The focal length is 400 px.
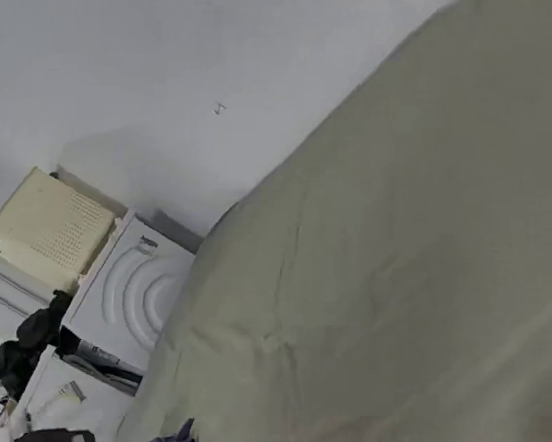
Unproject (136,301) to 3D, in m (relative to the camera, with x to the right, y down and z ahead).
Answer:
(-0.526, 0.281, 1.439)

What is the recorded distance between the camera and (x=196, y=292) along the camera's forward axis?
1.199 meters

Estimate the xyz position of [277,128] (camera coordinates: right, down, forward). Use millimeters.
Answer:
(1, -299, 1286)

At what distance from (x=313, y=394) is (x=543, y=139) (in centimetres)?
32.9

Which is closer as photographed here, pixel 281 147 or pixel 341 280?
pixel 341 280

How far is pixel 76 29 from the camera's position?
3.916 ft

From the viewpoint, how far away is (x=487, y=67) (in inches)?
19.58

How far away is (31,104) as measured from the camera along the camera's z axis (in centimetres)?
145.1

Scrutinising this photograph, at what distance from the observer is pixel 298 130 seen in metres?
1.271

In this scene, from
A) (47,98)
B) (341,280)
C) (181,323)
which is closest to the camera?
(341,280)

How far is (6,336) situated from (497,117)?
2.374 m

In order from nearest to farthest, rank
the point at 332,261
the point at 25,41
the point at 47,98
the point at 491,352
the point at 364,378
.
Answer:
the point at 491,352
the point at 364,378
the point at 332,261
the point at 25,41
the point at 47,98

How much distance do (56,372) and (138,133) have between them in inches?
34.68

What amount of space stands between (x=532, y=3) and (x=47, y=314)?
1.639 meters

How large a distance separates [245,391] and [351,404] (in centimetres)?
22.1

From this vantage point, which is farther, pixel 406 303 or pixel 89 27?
pixel 89 27

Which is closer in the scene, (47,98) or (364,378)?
(364,378)

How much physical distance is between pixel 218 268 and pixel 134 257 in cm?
56.6

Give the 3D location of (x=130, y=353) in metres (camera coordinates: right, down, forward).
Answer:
(-0.521, 0.443, 1.308)

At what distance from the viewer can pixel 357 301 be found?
0.409 metres

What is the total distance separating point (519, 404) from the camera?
18.9 cm

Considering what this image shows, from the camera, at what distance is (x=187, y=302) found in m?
1.244

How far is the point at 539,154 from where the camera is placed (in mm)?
305
